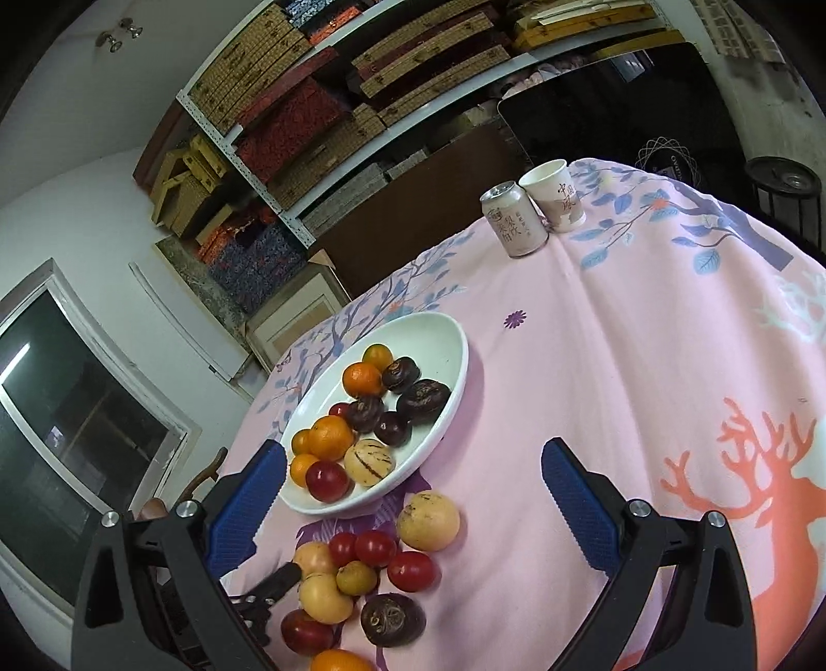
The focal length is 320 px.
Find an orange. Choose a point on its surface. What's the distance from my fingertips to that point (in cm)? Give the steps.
Where the fingertips would meet: at (418, 440), depth ≈ 12.9 cm
Orange: at (362, 378), depth ≈ 33.3 cm
Forward = object depth − fingertip depth = 33.3 − 12.9 = 20.4 cm
Right of the fingertips ≈ -5.7 cm
Down from the fingertips ≈ -1.0 cm
Total distance = √(forward² + right² + down²) = √(20.4² + (-5.7)² + (-1.0)²) = 21.2 cm
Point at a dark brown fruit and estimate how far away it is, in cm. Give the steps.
Position in the image: (402, 371)
Edge pixels: (385, 387), (414, 363)
Apparent span = √((414 − 385)² + (387 − 363)²) = 38 px
True span ≈ 3.8 cm
Distance = focal length × true span / apparent span = 320 × 3.8 / 38 = 32.0 cm
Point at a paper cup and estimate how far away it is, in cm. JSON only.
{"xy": [549, 182], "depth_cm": 32.1}
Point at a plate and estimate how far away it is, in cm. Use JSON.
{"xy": [431, 338], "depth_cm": 34.8}
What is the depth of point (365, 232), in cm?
115.0
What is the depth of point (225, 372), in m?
1.377
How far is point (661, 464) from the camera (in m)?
0.124
